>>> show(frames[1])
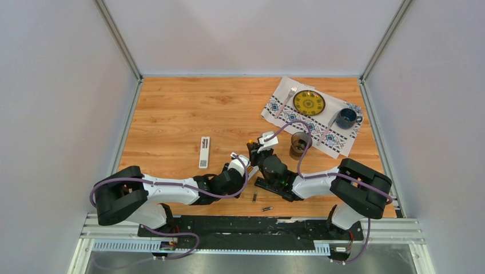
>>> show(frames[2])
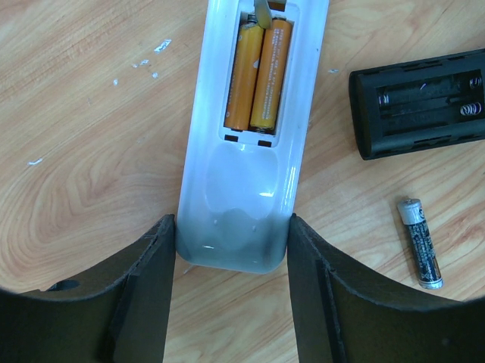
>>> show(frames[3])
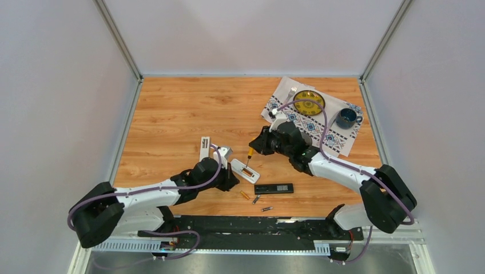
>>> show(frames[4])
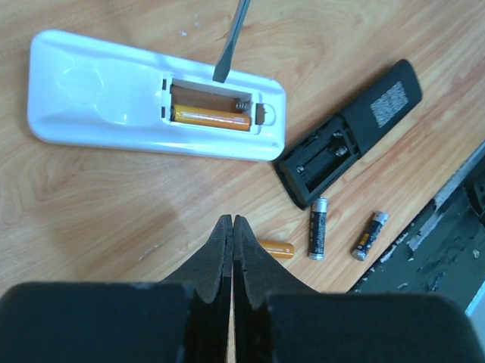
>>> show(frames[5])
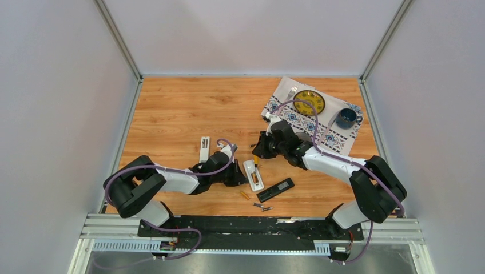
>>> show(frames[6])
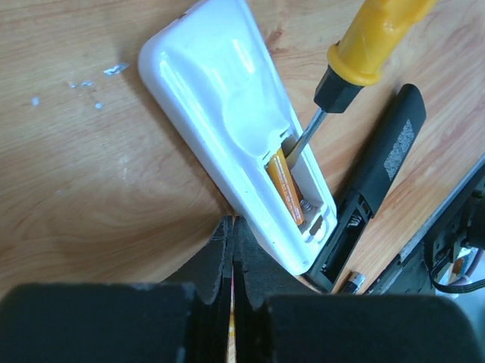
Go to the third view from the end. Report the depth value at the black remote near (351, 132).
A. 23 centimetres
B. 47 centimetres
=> A.
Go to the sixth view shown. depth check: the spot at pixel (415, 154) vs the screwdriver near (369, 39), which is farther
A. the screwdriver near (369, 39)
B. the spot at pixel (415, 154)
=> B.
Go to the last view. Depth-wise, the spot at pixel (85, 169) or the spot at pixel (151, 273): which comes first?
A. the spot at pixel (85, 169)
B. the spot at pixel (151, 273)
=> A.
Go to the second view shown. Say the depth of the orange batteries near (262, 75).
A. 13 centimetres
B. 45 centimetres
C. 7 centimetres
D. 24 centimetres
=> A.
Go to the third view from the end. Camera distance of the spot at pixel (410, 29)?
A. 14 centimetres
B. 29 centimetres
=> B.
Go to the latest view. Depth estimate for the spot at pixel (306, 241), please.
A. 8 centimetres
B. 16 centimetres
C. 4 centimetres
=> B.
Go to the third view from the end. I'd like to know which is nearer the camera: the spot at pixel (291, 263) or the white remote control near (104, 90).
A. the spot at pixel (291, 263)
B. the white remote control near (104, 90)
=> B.
